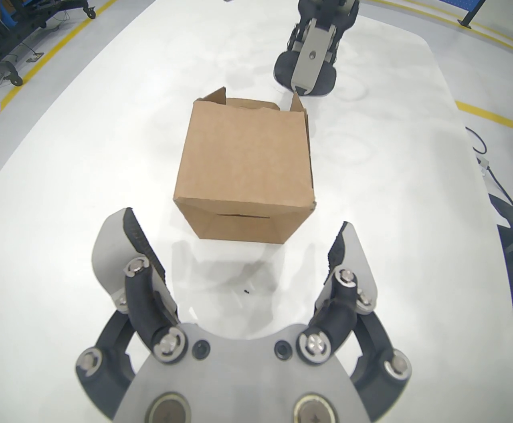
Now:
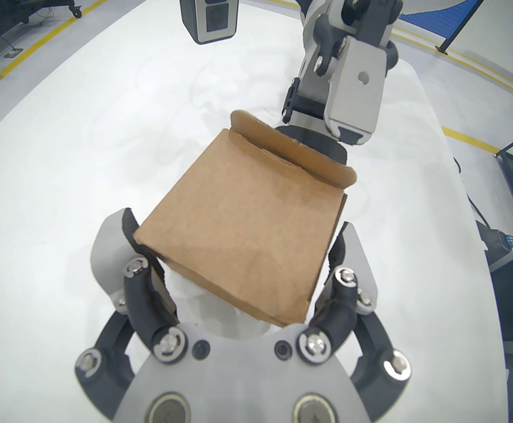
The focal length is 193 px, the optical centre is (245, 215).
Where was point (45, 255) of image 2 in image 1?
[94, 214]
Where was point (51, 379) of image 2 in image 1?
[101, 309]
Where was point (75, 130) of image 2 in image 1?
[110, 116]
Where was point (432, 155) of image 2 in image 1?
[442, 124]
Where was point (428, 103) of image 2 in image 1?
[440, 74]
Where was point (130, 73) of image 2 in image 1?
[151, 64]
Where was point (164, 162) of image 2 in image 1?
hidden
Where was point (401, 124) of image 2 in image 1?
[410, 95]
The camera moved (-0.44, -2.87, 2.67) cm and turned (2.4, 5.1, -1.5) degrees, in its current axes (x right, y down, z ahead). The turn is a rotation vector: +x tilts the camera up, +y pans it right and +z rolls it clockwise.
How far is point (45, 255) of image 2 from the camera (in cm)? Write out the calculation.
In image 1: (94, 214)
Lens distortion: too large to triangulate
Depth by eye: about 14.0 cm
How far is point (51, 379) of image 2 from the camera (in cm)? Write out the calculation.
In image 1: (101, 309)
Lens distortion: too large to triangulate
Depth by eye: about 10.7 cm
